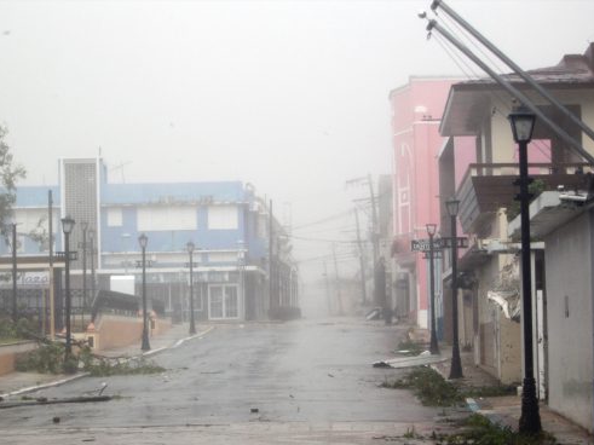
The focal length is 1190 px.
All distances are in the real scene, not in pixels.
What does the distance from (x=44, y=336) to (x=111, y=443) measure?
25597mm

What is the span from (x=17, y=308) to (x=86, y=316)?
3773 millimetres

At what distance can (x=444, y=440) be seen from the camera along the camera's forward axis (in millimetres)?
15892

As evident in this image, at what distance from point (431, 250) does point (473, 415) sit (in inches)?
746

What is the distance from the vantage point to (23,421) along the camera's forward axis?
21.0m

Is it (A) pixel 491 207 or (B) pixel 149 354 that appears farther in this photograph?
(B) pixel 149 354

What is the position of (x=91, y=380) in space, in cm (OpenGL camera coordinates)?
(-594, -456, -3433)

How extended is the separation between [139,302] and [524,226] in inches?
1829

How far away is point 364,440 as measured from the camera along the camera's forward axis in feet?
53.4

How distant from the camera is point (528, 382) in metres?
16.5

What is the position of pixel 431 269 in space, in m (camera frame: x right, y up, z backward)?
(4.33, -1.50, -38.66)

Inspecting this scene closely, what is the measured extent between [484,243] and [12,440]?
13.8 m

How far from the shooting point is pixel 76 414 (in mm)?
22129

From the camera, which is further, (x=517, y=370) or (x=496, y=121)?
(x=496, y=121)

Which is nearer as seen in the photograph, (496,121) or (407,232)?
(496,121)

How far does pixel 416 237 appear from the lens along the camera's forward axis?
6706cm

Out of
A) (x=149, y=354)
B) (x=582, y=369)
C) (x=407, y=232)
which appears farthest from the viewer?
(x=407, y=232)

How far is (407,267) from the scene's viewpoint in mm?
76016

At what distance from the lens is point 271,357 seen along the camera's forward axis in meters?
41.7

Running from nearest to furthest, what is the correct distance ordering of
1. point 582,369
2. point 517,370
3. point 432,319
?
point 582,369
point 517,370
point 432,319

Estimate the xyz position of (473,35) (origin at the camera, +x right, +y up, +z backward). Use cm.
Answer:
(268, 284, -1824)

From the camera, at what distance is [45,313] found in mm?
49436

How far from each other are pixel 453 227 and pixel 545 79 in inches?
201
